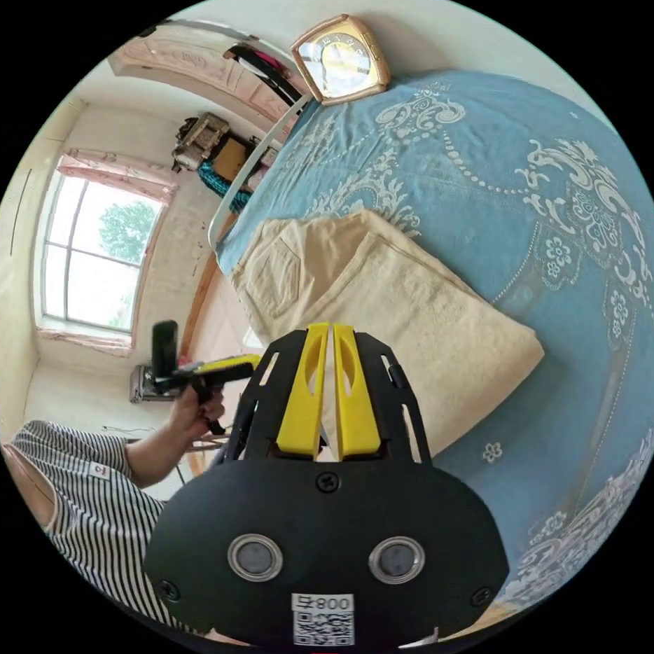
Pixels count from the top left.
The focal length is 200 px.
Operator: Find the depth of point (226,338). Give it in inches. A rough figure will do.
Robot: 86 in
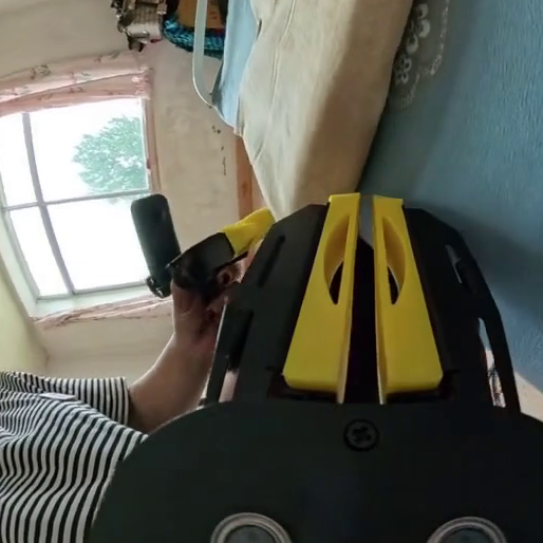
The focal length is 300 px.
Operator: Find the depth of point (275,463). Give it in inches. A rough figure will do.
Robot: 2 in
